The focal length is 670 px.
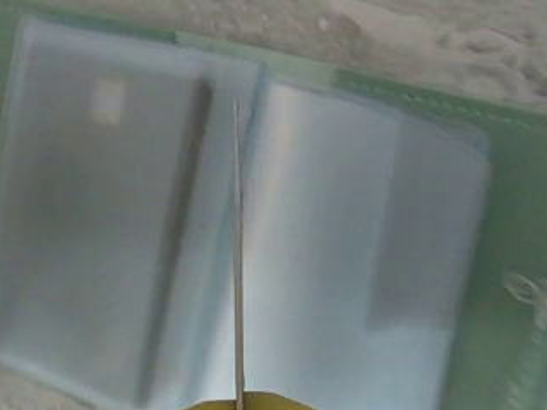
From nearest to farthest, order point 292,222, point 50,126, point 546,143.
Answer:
point 546,143 < point 292,222 < point 50,126

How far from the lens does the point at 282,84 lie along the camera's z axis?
16.0 cm

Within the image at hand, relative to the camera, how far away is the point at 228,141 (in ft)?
0.53

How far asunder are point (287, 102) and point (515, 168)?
5.3 cm

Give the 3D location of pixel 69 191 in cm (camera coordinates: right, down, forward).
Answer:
(-5.7, -0.4, 18.2)

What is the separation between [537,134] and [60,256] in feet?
0.41

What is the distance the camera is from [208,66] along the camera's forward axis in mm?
166

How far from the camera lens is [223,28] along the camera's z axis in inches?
6.46

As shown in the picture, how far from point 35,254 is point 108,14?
0.07 meters

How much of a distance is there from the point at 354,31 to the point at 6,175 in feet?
0.36

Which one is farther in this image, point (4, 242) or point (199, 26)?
point (4, 242)

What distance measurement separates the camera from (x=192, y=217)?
0.17 meters

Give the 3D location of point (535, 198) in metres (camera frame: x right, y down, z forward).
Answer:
(0.054, -0.002, 0.143)

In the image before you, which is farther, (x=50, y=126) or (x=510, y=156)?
(x=50, y=126)

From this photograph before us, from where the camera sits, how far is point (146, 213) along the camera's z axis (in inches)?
6.80

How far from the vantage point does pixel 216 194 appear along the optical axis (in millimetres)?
163

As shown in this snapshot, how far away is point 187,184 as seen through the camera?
0.541 ft
